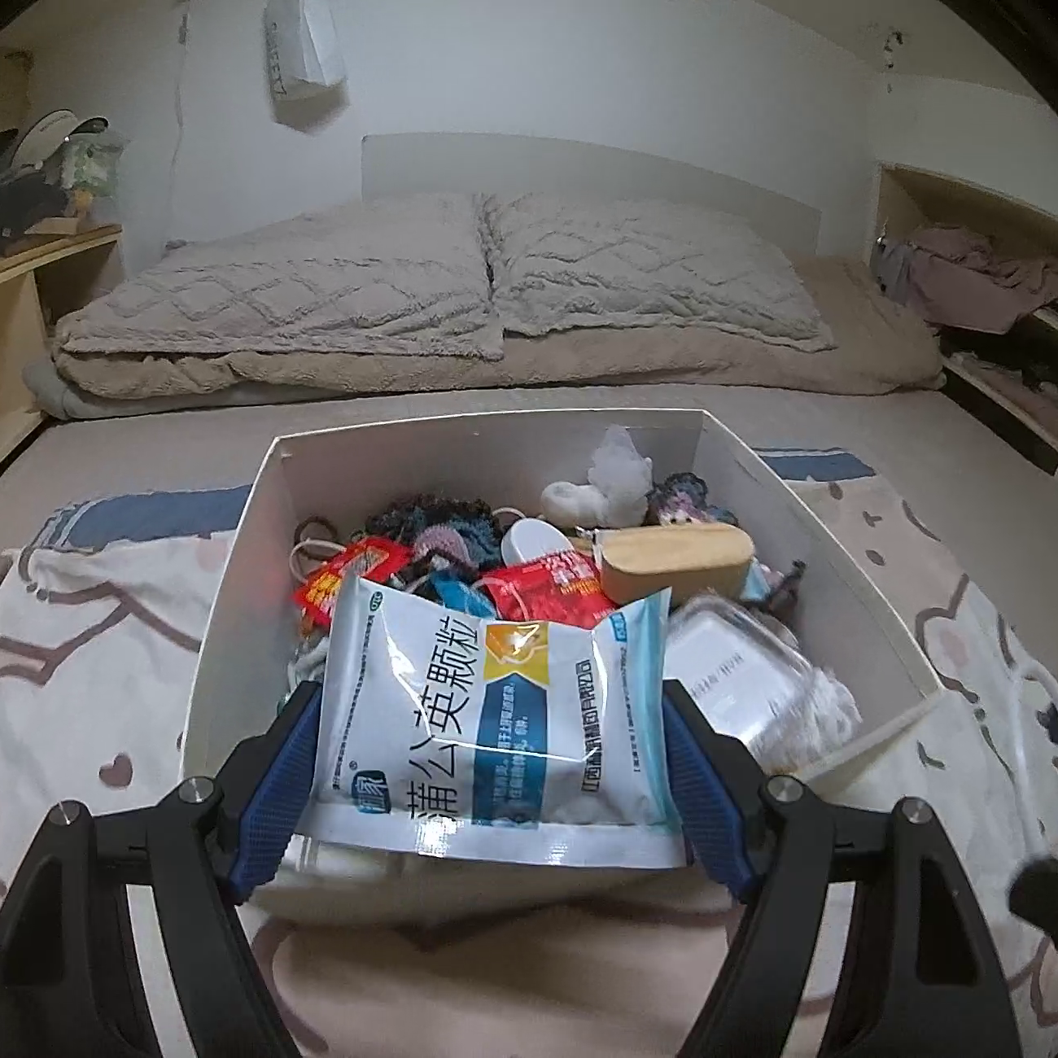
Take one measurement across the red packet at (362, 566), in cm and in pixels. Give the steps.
Real span ≈ 6.5 cm
Edge pixels: (305, 613), (393, 541)
Apparent span = √((393 - 305)² + (613 - 541)²) = 114 px
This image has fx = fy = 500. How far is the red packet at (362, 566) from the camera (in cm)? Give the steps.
Depth = focal length · real span / apparent span = 500 · 6.5 / 114 = 28.5 cm
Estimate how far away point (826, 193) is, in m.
0.832
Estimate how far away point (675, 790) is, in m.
0.091
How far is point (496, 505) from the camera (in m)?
0.352
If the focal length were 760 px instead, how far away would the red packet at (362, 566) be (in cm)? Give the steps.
Depth = focal length · real span / apparent span = 760 · 6.5 / 114 = 43.3 cm
